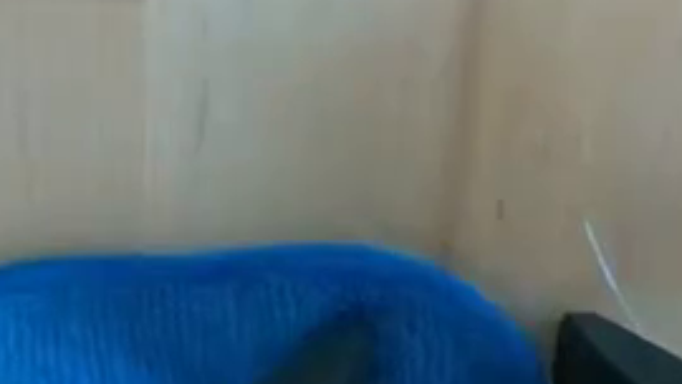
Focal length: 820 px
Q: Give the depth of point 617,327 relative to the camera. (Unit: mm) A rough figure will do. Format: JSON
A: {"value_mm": 98}
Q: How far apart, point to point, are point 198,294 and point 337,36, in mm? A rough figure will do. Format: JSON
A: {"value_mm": 35}
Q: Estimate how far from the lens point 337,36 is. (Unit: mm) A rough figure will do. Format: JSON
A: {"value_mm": 97}
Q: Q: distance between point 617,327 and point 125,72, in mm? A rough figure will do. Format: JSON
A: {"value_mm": 67}
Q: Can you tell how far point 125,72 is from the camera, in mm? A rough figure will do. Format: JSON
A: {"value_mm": 101}
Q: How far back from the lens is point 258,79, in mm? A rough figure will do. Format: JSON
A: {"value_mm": 99}
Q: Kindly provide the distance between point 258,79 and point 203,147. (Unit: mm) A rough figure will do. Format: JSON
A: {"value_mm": 11}
